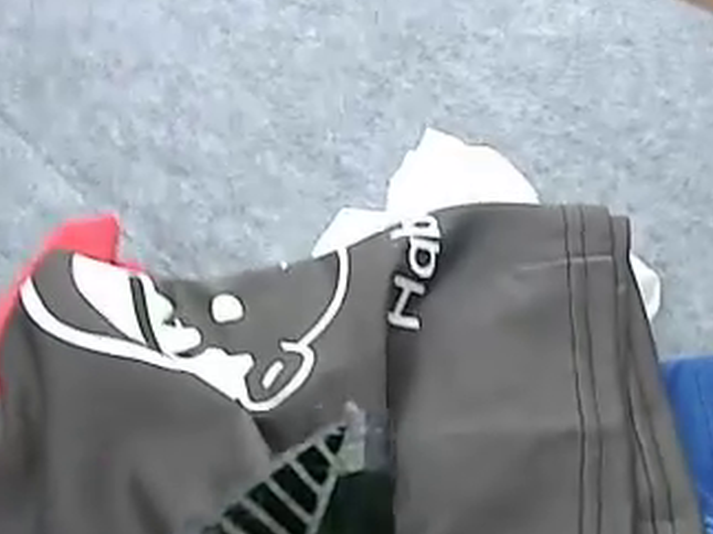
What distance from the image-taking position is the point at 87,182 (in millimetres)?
457

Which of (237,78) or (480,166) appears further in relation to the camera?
(237,78)

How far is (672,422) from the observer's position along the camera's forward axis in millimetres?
349

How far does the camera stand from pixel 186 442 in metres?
0.312

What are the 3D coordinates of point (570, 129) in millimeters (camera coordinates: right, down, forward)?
(107, -69, 493)

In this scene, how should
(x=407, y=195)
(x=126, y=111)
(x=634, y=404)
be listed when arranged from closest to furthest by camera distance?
1. (x=634, y=404)
2. (x=407, y=195)
3. (x=126, y=111)

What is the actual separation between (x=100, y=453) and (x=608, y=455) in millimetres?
162

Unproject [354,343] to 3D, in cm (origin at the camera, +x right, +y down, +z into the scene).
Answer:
(-0.1, 2.6, 34.0)

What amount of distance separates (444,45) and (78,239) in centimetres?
22.3

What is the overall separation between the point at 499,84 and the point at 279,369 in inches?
9.00

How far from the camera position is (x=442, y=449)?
0.328 metres

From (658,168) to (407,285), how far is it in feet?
0.607

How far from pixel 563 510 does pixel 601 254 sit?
0.102 meters

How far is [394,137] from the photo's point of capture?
0.485 m

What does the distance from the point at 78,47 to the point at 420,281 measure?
0.787 feet

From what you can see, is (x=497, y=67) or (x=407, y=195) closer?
(x=407, y=195)

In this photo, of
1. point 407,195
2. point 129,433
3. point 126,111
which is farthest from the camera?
point 126,111

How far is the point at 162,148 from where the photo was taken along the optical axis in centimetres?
47.2

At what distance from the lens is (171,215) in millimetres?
450

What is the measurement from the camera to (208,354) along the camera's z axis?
1.144ft

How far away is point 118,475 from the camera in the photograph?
311 millimetres

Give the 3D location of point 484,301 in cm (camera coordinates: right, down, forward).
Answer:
(4.7, 1.3, 36.5)

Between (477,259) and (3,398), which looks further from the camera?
(477,259)
